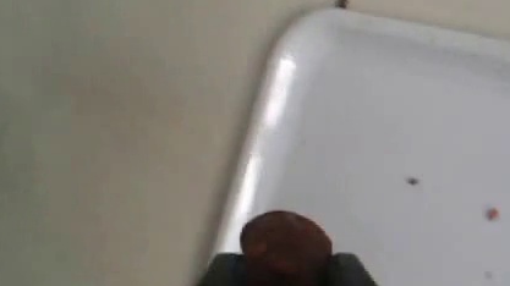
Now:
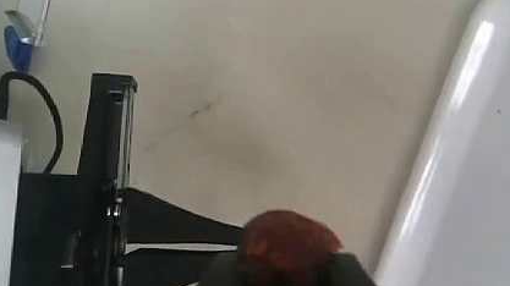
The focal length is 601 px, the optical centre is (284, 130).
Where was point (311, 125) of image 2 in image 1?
[115, 157]
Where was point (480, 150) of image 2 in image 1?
[289, 177]
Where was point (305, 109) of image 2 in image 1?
[107, 141]
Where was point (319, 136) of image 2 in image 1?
[125, 169]
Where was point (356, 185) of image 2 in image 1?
[168, 217]
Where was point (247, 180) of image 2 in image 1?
[42, 220]
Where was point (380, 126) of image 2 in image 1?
[191, 157]
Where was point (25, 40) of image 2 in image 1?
out of view
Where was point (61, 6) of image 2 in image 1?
out of view
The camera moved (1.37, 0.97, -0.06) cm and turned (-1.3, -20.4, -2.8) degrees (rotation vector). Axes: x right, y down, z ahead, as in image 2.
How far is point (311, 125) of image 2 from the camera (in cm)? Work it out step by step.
In image 1: (115, 157)
Lens distortion: small
Without the rotation = (115, 157) rotated by (1.3, 20.4, 2.8) degrees = (333, 140)
Shift in x = 333 − 311 = 22 px
Pixels from centre = 333 − 284 = 49 px
Depth = (focal length × move right − pixels from centre × move ahead) / shift = (601 × 1.37 − 49 × (-0.06)) / 22 = (823.37 − (-2.94)) / 22 = 826.31 / 22 = 37.6 cm
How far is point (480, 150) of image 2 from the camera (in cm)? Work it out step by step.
In image 1: (289, 177)
Lens distortion: small
Without the rotation = (289, 177) rotated by (1.3, 20.4, 2.8) degrees = (511, 172)
Shift in x = 511 − 480 = 31 px
Pixels from centre = 511 − 284 = 227 px
Depth = (focal length × move right − pixels from centre × move ahead) / shift = (601 × 1.37 − 227 × (-0.06)) / 31 = (823.37 − (-13.62)) / 31 = 836.99 / 31 = 27.0 cm
